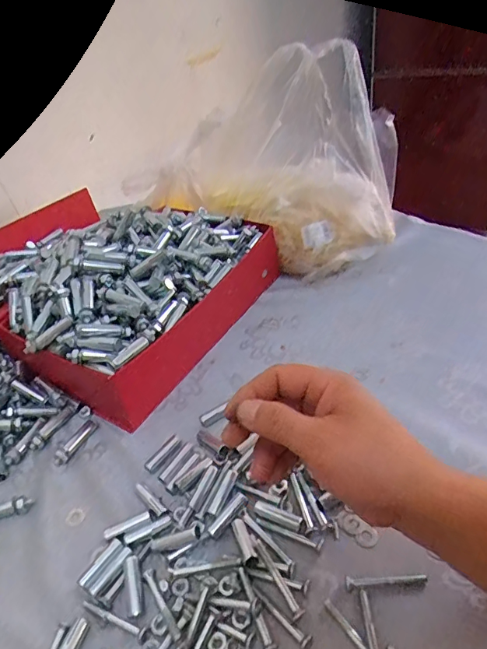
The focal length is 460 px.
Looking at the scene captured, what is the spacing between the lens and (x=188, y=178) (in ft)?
2.16

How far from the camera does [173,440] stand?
0.44 metres

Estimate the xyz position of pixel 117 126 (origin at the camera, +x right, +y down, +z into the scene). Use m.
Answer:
(-0.248, -0.388, 0.907)

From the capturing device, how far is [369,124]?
1.887 ft

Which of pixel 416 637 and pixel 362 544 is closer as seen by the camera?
pixel 416 637

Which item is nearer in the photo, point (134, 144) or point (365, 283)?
point (365, 283)

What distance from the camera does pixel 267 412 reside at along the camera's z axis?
291 mm

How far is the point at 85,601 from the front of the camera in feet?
1.11

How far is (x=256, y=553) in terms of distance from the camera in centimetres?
33.9

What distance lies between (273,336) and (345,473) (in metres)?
0.28

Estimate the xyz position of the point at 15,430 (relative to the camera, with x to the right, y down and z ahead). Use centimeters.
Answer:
(-22.5, 10.5, 45.6)

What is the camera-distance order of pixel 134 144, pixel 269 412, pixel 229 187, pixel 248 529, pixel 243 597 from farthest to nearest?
pixel 134 144
pixel 229 187
pixel 248 529
pixel 243 597
pixel 269 412

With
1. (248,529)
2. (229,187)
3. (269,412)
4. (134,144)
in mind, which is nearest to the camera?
(269,412)

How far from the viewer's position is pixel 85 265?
1.572 ft

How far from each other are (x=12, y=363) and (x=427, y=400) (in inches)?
17.37

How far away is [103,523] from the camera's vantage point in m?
0.38

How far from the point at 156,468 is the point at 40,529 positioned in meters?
0.11

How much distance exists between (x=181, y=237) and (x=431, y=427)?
33.6 centimetres

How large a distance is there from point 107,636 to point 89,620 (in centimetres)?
1.8

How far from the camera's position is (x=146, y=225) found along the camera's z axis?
55.7cm

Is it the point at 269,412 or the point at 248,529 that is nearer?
the point at 269,412

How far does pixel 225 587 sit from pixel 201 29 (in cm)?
113.1

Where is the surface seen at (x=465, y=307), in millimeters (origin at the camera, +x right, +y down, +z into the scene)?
(255, -19, 531)
